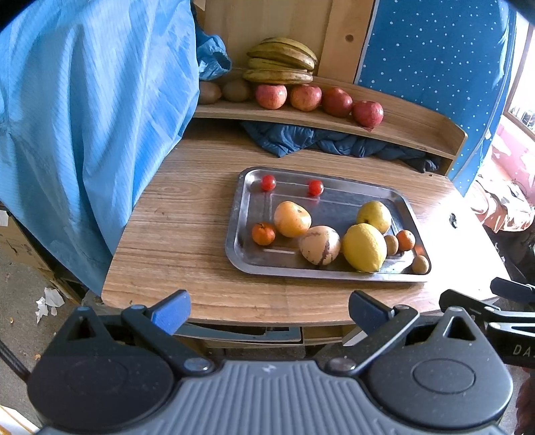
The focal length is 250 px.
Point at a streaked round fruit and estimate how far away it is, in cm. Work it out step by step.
Position in the image: (320, 245)
Edges: (305, 259), (335, 231)
Size in the image = sqrt((335 - 305)**2 + (259 - 231)**2) = 41 px
True size ~ 4.8 cm
Distance from the camera = focal length * true size / size in the image = 250 * 4.8 / 41 = 29.3 cm
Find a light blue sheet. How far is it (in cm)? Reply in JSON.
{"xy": [84, 117], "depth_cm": 22.7}
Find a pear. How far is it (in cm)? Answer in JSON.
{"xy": [375, 216], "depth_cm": 31.1}
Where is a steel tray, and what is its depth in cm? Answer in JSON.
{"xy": [239, 249], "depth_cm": 30.1}
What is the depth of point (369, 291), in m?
0.287
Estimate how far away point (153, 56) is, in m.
0.299
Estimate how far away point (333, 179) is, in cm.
40.7
